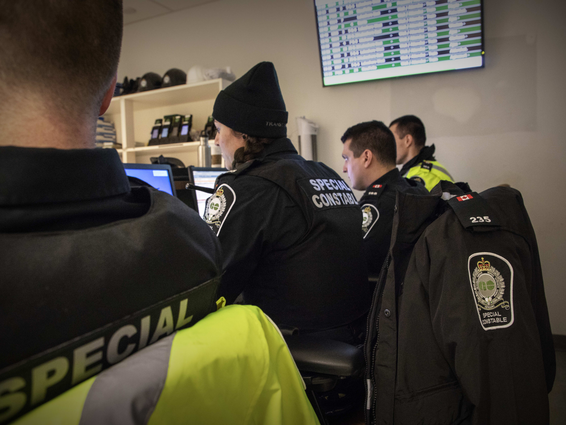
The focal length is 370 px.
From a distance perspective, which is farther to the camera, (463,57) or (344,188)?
(463,57)

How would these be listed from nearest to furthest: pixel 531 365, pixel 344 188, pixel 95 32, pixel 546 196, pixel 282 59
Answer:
pixel 95 32 → pixel 531 365 → pixel 344 188 → pixel 546 196 → pixel 282 59

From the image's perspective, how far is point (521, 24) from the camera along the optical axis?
2515 millimetres

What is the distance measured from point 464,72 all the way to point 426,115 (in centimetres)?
37

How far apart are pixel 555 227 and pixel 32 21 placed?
9.89ft

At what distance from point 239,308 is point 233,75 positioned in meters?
2.94

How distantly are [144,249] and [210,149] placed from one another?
2.28 metres

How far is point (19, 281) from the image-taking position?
29 centimetres

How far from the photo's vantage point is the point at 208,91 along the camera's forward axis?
3130 millimetres

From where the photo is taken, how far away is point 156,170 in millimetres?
1644

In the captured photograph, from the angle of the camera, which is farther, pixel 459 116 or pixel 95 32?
pixel 459 116

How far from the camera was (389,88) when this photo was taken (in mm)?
2849

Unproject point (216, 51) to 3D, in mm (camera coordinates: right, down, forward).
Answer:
(-620, -1501, 3398)

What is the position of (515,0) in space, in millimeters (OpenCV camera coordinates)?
(1566, -1428, 2512)

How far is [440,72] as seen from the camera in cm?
267

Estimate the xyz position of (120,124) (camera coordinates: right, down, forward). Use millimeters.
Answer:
(-1741, -945, 3884)

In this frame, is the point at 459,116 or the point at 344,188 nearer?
the point at 344,188

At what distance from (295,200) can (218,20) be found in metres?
2.91

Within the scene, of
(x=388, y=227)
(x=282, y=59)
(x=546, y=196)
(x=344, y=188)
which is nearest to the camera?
(x=344, y=188)

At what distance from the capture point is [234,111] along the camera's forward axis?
4.60 feet

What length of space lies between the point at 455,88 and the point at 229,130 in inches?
78.4

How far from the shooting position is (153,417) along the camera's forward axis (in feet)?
1.05

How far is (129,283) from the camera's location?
0.36 meters
